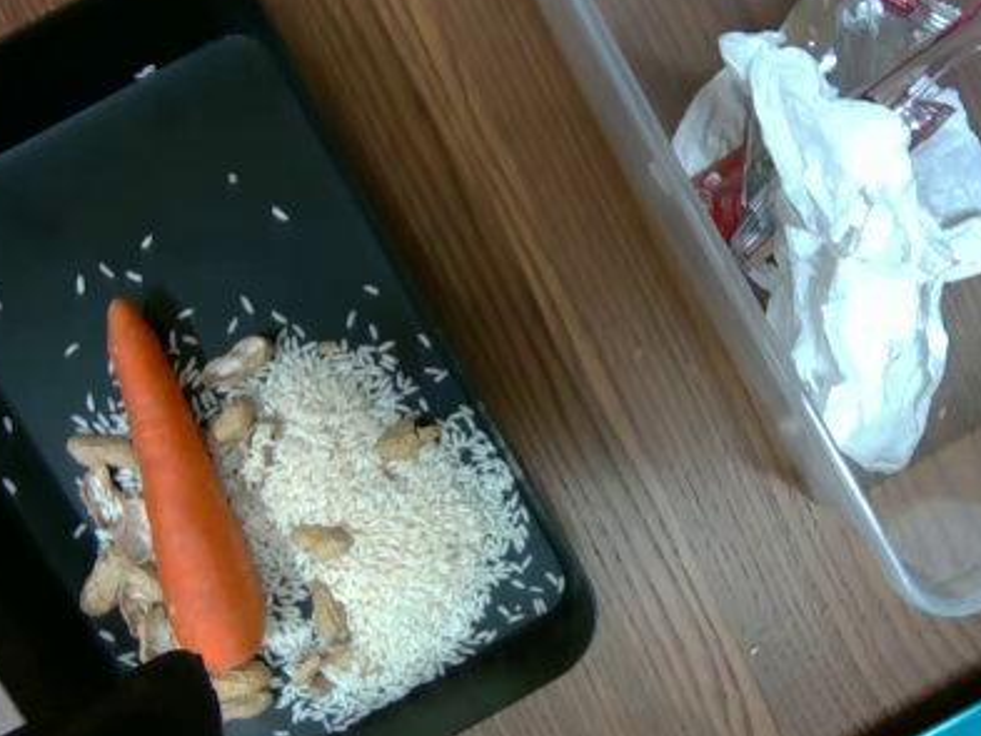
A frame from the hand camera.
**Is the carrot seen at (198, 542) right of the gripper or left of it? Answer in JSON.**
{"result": "left"}

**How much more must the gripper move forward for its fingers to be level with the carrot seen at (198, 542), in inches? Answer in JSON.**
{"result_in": 6.4}

